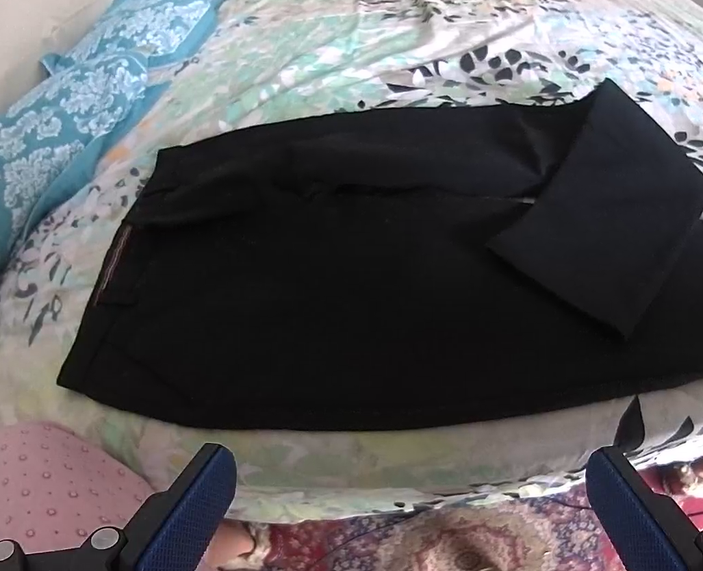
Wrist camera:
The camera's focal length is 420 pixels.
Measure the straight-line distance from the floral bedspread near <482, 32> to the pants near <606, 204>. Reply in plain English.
Between the floral bedspread near <482, 32> and the pants near <606, 204>, the distance is 0.478m.

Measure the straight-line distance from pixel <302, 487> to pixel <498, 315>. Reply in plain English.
Between pixel <302, 487> and pixel <498, 315>, the distance is 0.182m.

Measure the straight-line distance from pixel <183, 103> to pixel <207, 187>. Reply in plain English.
Between pixel <183, 103> and pixel <207, 187>, the distance is 0.323m.

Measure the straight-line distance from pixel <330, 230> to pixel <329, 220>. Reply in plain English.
Between pixel <330, 230> and pixel <329, 220>, the distance is 0.012m.

